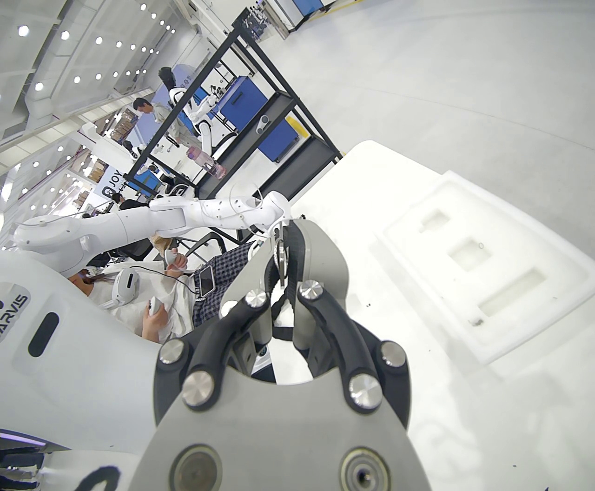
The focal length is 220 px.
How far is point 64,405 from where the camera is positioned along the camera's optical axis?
0.971ft

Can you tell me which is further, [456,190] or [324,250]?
[456,190]

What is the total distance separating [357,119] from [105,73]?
6.45 metres

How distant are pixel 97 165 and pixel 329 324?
6981 millimetres

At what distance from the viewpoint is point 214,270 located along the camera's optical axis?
103.7cm

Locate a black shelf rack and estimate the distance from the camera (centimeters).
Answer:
[305, 155], 141.9 centimeters

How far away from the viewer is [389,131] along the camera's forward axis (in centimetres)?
172.3

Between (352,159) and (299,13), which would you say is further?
(299,13)

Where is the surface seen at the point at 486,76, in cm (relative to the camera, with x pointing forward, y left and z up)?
(134.7, -131.9, 107.7)

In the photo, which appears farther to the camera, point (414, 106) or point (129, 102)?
point (129, 102)

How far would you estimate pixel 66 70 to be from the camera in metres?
3.80

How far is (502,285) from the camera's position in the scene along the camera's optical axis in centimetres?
32.2

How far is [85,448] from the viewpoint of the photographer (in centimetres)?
31.8

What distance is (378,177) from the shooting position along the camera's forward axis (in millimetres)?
630

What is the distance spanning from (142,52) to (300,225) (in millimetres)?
8000

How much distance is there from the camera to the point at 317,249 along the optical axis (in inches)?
3.89

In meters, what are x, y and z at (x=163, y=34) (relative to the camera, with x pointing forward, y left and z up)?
(5.272, 3.257, 5.156)

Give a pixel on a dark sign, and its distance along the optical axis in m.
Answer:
(111, 185), 4.779 m

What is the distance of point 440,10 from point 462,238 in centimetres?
313.0
